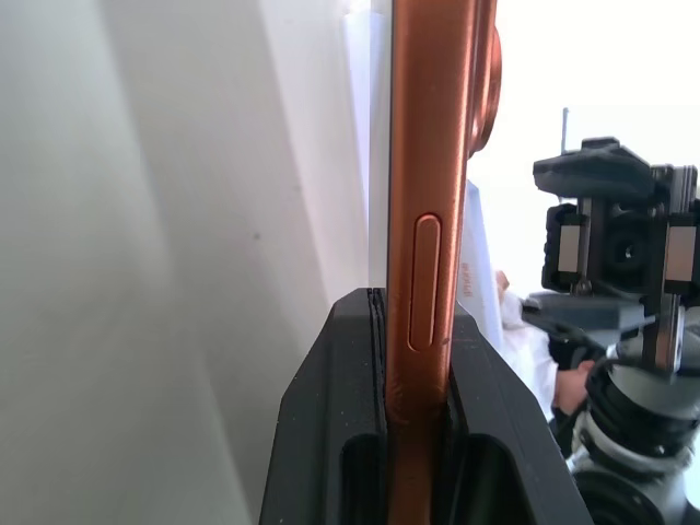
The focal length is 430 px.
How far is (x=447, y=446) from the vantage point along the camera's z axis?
0.201 feet

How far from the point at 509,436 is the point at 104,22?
4.33 inches

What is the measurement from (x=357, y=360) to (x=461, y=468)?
22mm

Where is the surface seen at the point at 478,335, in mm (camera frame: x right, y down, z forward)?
(22, 12, 73)

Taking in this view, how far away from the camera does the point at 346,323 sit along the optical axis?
0.076m

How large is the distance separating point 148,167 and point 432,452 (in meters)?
0.084

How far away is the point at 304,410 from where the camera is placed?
62 mm

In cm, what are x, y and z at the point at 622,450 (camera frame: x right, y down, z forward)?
(16.7, 11.3, 26.1)

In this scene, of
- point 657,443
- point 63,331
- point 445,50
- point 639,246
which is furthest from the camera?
point 657,443

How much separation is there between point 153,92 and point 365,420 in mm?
89

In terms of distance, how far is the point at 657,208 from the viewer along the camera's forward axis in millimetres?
171

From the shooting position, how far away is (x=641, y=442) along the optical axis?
0.255 m

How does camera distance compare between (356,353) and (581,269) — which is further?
(581,269)

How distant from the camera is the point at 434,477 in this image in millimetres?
67

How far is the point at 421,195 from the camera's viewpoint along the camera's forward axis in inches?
2.27

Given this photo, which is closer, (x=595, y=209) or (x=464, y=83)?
(x=464, y=83)

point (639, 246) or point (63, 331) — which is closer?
point (63, 331)

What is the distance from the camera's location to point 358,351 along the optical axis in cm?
7.1

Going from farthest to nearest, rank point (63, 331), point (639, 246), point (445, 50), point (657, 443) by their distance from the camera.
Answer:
1. point (657, 443)
2. point (639, 246)
3. point (63, 331)
4. point (445, 50)

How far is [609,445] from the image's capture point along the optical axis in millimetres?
264

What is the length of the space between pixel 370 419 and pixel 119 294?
0.061m

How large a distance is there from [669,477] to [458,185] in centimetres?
31.1

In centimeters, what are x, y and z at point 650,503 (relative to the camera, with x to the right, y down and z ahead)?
(18.6, 14.8, 26.4)
